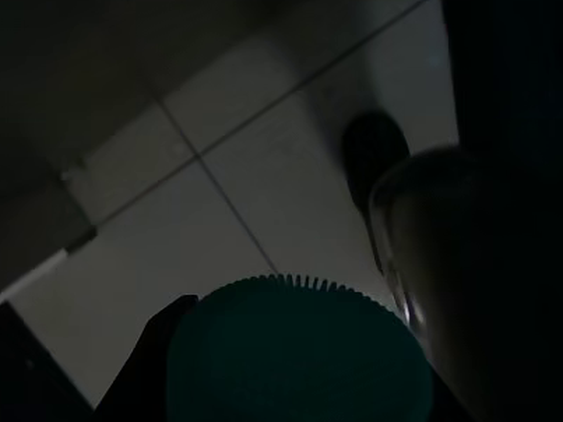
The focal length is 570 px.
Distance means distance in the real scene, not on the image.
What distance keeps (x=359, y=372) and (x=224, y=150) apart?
0.57m

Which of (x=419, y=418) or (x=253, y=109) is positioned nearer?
(x=419, y=418)

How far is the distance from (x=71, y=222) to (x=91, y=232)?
35mm

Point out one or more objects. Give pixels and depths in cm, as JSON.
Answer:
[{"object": "teal ribbed cap", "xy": [296, 407], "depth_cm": 6.5}]

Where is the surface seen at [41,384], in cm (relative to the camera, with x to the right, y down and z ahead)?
(-30.6, 22.2, 68.6)

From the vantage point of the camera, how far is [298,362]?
0.07m

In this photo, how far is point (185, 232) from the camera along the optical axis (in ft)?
2.12

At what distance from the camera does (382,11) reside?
1.942 ft

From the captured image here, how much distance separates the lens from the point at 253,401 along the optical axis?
6.5cm

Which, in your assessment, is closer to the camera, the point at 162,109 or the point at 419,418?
the point at 419,418

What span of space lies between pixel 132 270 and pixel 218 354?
0.61 meters

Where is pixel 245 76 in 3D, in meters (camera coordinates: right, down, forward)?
(-0.038, -0.142, 0.607)

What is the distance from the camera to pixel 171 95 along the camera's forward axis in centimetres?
61.0

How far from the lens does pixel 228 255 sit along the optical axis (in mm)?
651

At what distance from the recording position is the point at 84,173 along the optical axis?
0.63m

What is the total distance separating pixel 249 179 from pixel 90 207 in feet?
0.61

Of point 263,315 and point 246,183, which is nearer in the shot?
point 263,315

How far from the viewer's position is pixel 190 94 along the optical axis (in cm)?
61.0
